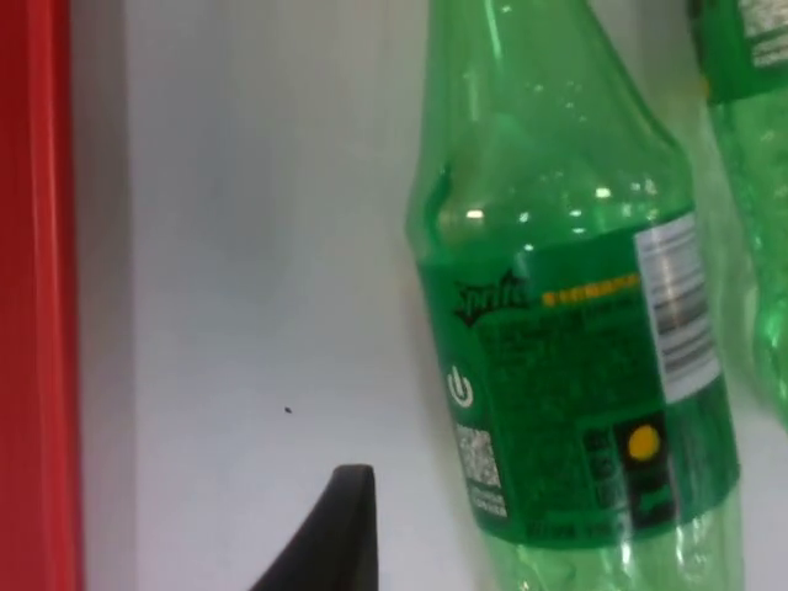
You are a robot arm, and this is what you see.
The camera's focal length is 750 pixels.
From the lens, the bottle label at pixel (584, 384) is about 5.4 inches away.
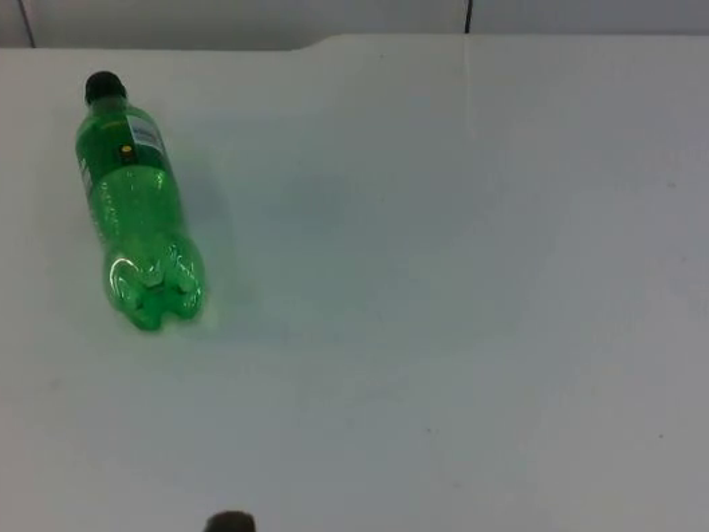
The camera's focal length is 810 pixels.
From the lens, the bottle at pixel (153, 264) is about 19.0 inches away.
